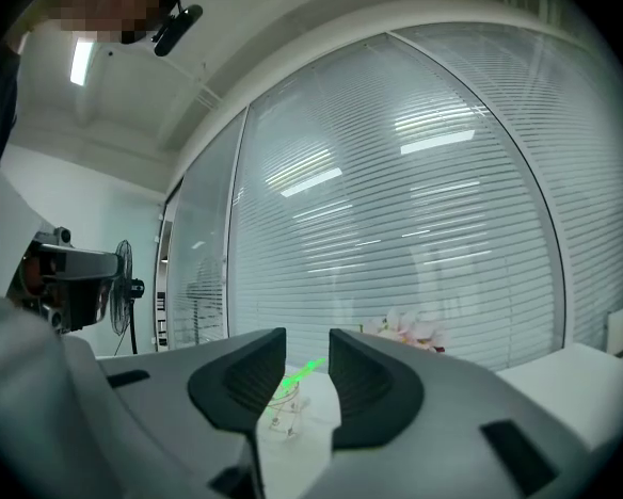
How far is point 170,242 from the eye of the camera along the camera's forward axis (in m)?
1.22

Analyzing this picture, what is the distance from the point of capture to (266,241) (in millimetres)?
600

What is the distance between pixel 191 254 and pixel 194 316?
15.86 inches

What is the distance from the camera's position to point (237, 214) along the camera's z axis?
71.7cm

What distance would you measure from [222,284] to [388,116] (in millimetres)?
937

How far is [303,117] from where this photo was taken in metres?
0.64

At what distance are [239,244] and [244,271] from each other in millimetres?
129

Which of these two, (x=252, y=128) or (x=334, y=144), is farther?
(x=252, y=128)

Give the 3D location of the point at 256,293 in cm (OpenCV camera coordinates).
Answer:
(-20.8, 16.9, 57.8)

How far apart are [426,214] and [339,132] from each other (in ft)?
1.39

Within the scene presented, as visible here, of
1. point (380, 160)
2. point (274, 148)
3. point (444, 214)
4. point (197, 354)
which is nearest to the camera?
point (197, 354)

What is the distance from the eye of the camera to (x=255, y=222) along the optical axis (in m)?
0.65

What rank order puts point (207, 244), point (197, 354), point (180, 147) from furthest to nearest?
point (180, 147), point (207, 244), point (197, 354)

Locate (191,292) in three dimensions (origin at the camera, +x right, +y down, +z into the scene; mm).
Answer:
(-747, 269, 836)

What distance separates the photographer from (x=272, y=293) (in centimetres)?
54.2

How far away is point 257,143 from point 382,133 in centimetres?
66.0

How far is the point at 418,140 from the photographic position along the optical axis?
0.38 metres

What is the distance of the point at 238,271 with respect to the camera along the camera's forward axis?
0.65 metres

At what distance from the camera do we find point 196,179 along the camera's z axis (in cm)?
112.9

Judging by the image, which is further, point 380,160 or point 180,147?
point 180,147

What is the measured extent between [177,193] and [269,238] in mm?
2160

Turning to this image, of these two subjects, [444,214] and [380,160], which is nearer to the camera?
[444,214]

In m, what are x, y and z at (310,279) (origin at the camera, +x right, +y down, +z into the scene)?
(-0.001, 0.092, 0.483)
